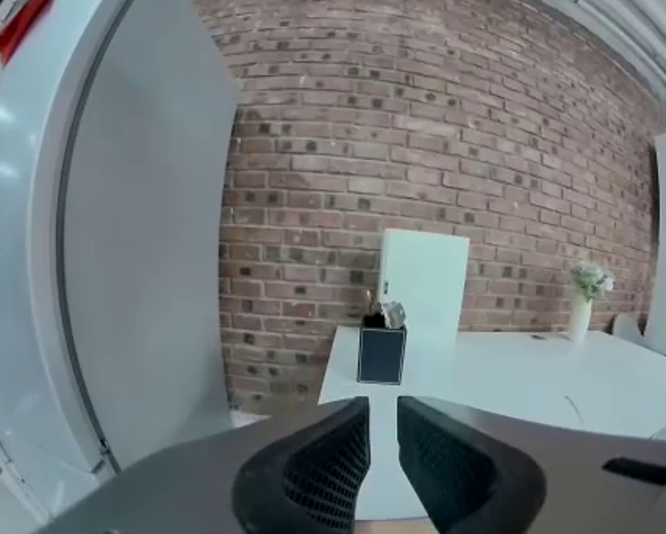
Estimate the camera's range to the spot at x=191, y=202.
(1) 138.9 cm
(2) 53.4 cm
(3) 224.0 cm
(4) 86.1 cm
(2) 53.4 cm
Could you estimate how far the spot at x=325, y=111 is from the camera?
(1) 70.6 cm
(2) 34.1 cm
(1) 70.6 cm
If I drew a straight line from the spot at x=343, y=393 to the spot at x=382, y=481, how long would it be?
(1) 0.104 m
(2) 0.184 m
(2) 0.184 m
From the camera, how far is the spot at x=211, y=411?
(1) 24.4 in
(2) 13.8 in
(1) 24.4 in
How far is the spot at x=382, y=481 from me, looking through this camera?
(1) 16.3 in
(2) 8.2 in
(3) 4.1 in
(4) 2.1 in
(2) 8.2 in
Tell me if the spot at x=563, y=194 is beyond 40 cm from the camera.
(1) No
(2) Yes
(2) Yes
